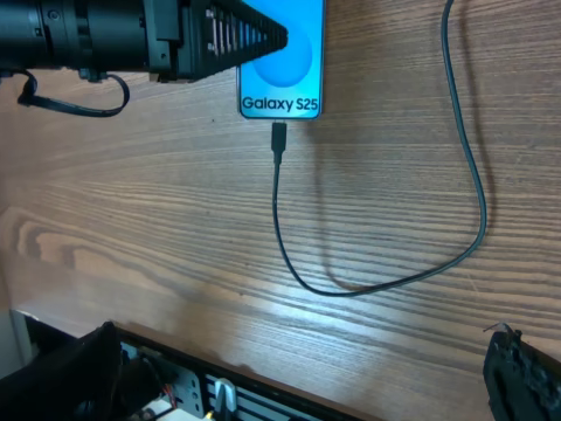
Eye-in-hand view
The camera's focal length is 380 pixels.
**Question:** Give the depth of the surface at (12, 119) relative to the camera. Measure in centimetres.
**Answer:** About 66.8 cm

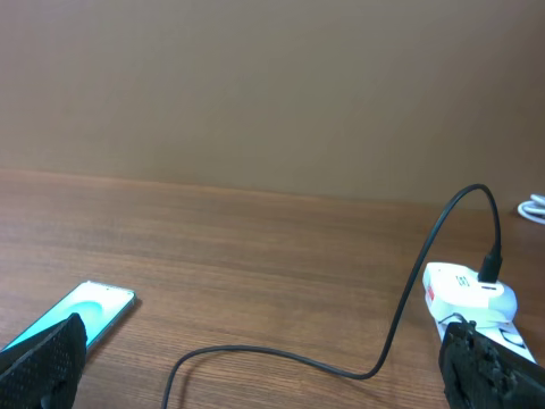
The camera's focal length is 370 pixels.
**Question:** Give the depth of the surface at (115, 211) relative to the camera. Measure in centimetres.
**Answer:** About 55.8 cm

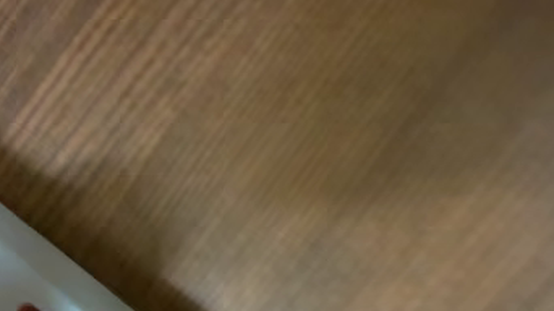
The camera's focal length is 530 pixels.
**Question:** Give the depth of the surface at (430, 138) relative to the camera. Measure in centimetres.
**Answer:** About 13.8 cm

